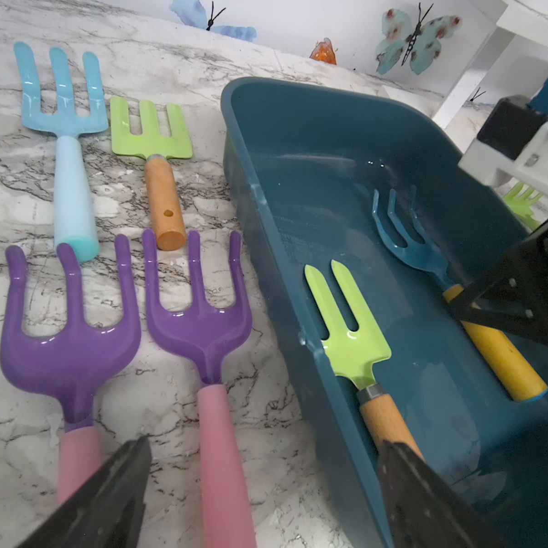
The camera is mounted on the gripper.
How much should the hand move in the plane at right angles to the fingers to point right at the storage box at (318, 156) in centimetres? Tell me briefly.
Jog 6.1 centimeters to the right and 4.8 centimeters up.
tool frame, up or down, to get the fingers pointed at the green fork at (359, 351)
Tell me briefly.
It's down in the gripper's frame.
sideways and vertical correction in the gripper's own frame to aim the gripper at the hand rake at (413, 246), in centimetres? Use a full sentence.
It's 15.2 centimeters to the right and 2.5 centimeters down in the gripper's frame.
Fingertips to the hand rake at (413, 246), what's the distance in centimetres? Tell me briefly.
It measures 27.5 centimeters.
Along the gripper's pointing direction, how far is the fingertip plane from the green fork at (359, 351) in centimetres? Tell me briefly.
11.6 centimeters along the approach axis.
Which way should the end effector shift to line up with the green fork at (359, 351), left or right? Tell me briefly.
Right, judging by the image.
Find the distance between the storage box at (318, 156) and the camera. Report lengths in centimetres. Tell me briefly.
Roughly 33.8 centimeters from the viewpoint.
